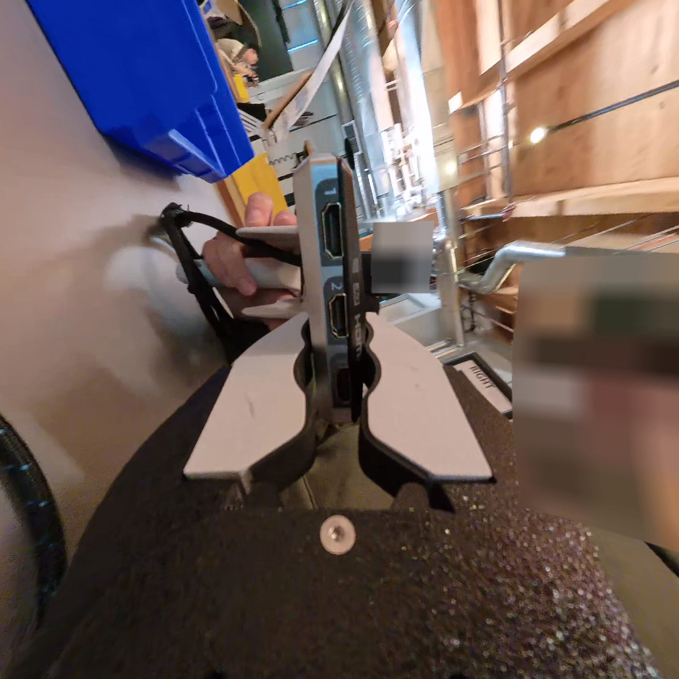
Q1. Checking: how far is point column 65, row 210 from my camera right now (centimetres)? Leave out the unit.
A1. 16.7

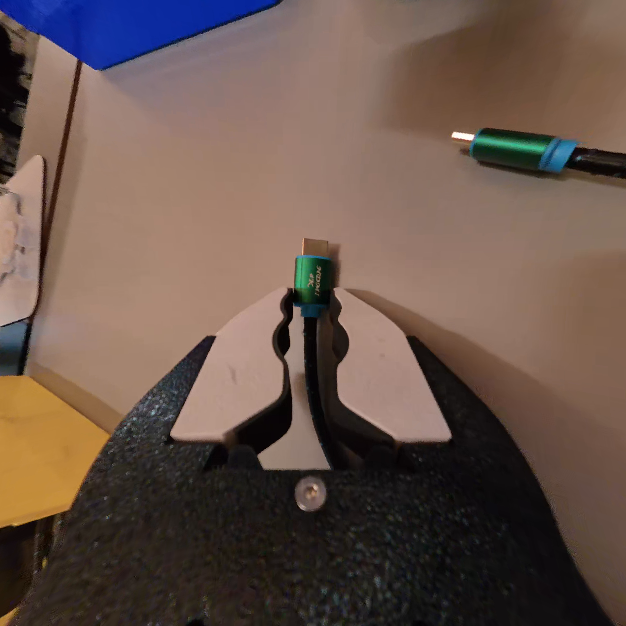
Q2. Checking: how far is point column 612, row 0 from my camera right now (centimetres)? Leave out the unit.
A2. 10.2

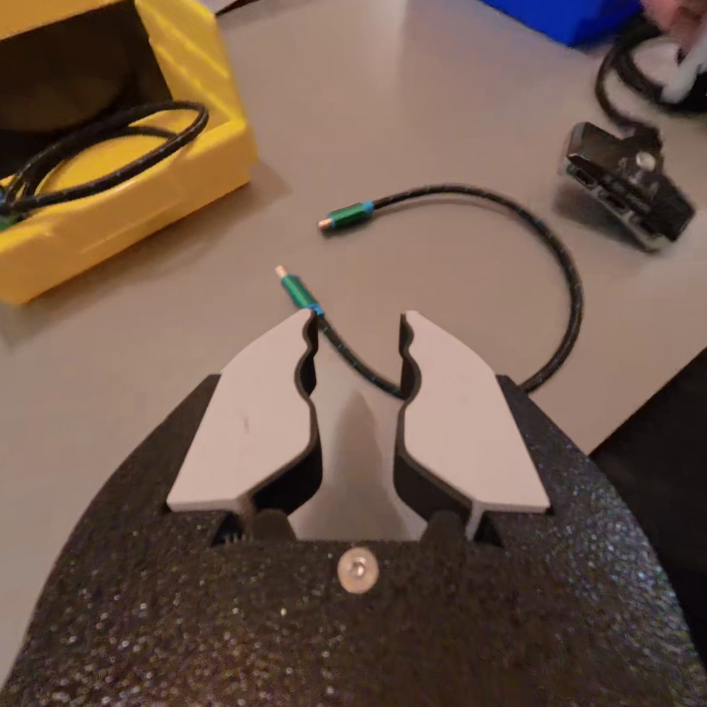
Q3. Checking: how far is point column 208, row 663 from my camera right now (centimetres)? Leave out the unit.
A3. 4.3

